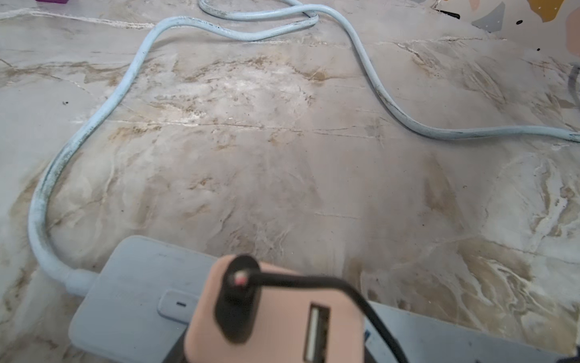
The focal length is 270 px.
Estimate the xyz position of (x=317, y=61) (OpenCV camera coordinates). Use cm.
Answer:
(2.6, -11.3, 27.6)

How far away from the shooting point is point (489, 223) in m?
0.192

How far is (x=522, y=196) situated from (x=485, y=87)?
0.137 m

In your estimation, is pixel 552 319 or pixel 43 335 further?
pixel 552 319

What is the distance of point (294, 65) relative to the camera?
265 millimetres

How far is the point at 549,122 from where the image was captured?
279 millimetres

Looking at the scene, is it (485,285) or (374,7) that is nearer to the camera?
(485,285)

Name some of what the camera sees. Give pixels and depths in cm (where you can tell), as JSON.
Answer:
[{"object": "marble table", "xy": [265, 162], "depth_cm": 18.7}, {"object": "switch-end pink adapter", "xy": [278, 333]}]

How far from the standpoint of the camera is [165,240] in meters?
0.142

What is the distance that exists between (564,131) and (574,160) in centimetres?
2.6

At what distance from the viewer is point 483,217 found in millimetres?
195

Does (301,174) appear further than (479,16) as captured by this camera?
No

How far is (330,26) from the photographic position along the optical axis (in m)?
0.326

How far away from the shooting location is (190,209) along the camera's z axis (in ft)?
0.510

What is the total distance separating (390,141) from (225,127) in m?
0.131

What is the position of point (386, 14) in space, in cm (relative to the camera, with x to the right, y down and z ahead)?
(12.6, -20.7, 37.0)

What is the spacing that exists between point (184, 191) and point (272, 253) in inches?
2.54

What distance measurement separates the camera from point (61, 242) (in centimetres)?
13.1
